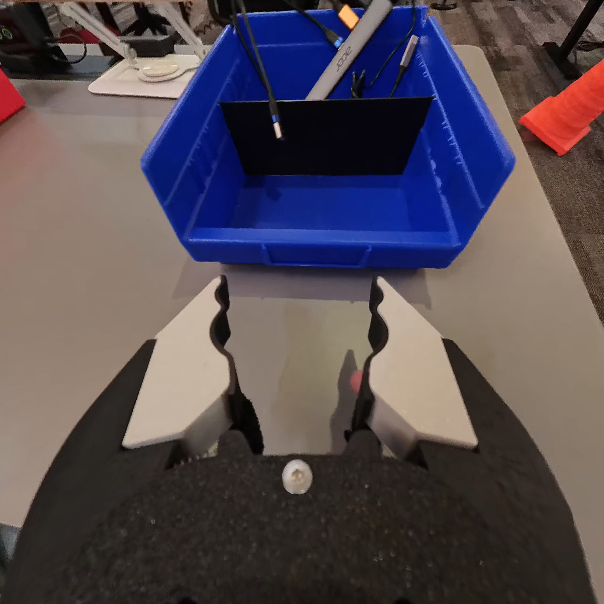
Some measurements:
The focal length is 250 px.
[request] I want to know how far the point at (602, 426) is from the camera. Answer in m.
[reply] 0.161m
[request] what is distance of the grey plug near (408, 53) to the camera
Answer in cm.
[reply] 27.7cm
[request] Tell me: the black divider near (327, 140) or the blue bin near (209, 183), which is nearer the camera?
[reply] The blue bin
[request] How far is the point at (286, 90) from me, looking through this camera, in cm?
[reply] 33.8cm
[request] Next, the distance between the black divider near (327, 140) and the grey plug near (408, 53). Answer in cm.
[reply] 14.2cm
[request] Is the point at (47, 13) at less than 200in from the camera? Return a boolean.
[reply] True
